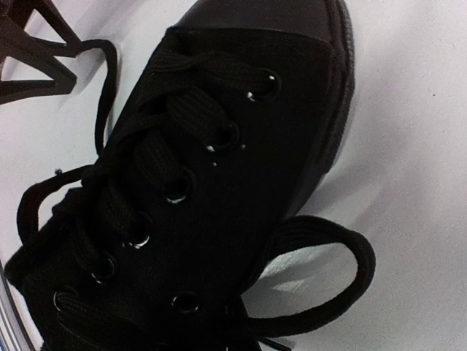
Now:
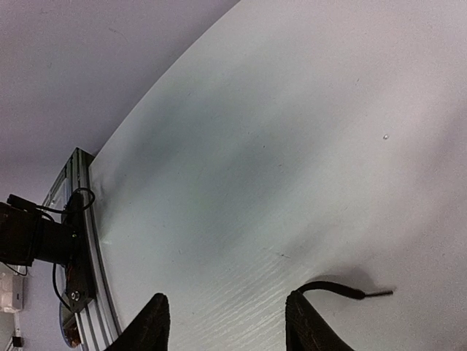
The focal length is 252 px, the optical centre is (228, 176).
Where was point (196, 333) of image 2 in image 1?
[19, 162]
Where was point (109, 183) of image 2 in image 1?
out of view
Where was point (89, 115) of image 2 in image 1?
out of view
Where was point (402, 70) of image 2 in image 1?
out of view
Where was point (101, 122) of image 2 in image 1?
out of view
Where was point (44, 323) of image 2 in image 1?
out of view
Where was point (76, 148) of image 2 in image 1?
out of view
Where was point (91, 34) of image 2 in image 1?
out of view
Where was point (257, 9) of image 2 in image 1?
out of view
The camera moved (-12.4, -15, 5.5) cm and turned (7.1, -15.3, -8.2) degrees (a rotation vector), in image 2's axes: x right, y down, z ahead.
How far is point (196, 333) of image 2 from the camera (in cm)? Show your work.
Match in image 1: (19, 162)
Lens distortion: too large to triangulate
Estimated depth ≈ 19.1 cm
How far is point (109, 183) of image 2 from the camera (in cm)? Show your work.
Match in image 1: out of view, so can't triangulate
Estimated depth ≈ 36.6 cm
